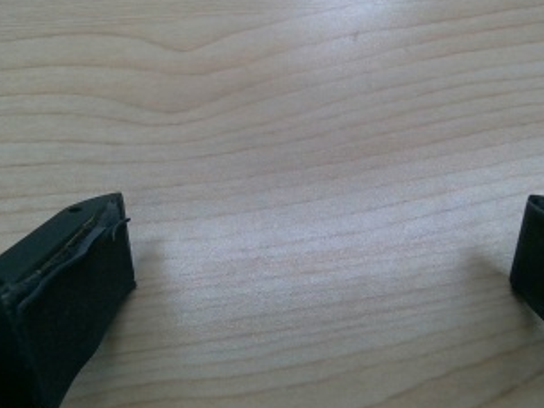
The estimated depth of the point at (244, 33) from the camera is 14.1cm.
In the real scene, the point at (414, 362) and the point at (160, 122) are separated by 10.2cm, point to point.
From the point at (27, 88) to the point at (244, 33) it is 7.7cm.
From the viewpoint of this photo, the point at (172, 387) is 9.4cm away.
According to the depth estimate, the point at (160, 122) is 12.6cm from the camera.
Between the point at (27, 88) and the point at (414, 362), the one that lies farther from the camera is the point at (27, 88).
